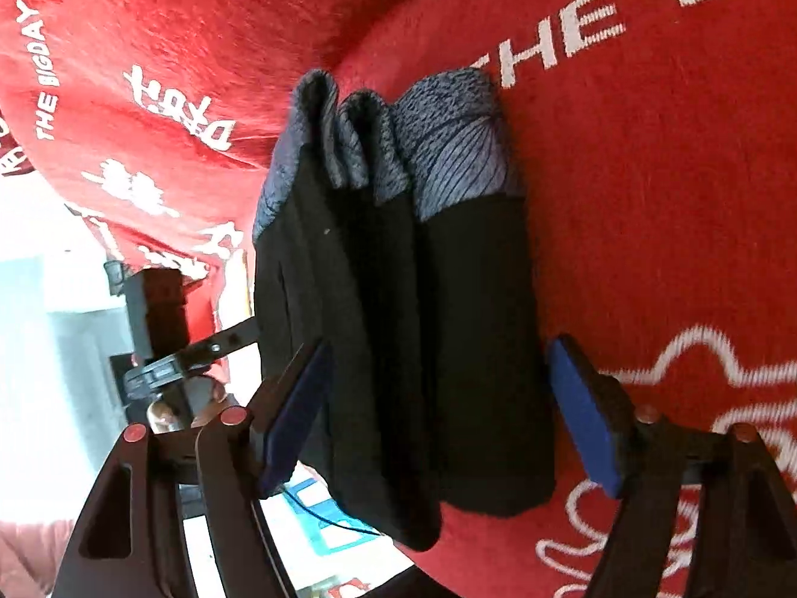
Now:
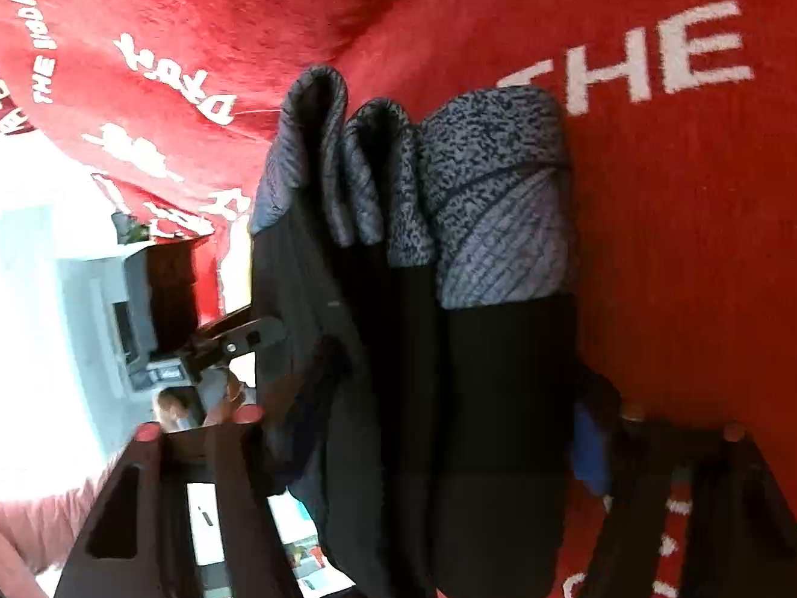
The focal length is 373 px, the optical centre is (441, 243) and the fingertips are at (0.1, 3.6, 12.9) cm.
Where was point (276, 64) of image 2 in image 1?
[271, 89]
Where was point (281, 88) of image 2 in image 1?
[274, 113]
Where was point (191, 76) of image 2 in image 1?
[196, 103]
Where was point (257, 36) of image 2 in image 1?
[256, 63]
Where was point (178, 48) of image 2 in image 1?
[185, 77]
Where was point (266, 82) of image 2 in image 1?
[262, 107]
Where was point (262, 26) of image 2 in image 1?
[261, 53]
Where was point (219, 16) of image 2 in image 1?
[225, 45]
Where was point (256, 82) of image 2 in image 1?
[253, 107]
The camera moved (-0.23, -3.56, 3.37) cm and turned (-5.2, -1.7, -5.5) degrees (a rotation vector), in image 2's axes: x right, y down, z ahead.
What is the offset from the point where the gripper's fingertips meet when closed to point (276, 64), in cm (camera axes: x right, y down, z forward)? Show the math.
Match in image 1: (271, 89)
Lens distortion: large, but it has little effect on this depth
Corrected for the turn = (271, 89) rotated by (5.2, 1.7, 5.5) degrees = (295, 34)
Disparity in y = 34 - 64 = -30 px
Pixels from centre = 34 - 243 = -209 px
Depth = (focal length · move down - pixels from centre · move ahead) / disparity = (373 · (-3.56) - (-209) · 3.37) / (-30) = (-1327.88 - (-704.33)) / (-30) = -623.55 / (-30) = 20.8 cm
Right of the camera ≈ -10.9 cm
Down from the camera ≈ -11.8 cm
From the fingertips = (right, down, depth) - fingertips = (-10.9, -11.8, 20.8) - (0.1, 3.6, 12.9) = (-11.0, -15.4, 7.9) cm
Between the fingers? no
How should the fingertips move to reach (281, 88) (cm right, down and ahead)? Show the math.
Match in image 1: (274, 113)
Lens distortion: large, but it has little effect on this depth
Corrected for the turn = (274, 113) rotated by (5.2, 1.7, 5.5) degrees = (296, 60)
Disparity in y = 60 - 88 = -28 px
Pixels from centre = 60 - 243 = -183 px
Depth = (focal length · move down - pixels from centre · move ahead) / disparity = (373 · (-3.56) - (-183) · 3.37) / (-28) = (-1327.88 - (-616.71)) / (-28) = -711.17 / (-28) = 25.4 cm
Right of the camera ≈ -12.6 cm
Down from the camera ≈ -12.2 cm
From the fingertips = (right, down, depth) - fingertips = (-12.6, -12.2, 25.4) - (0.1, 3.6, 12.9) = (-12.7, -15.8, 12.5) cm
Between the fingers? no
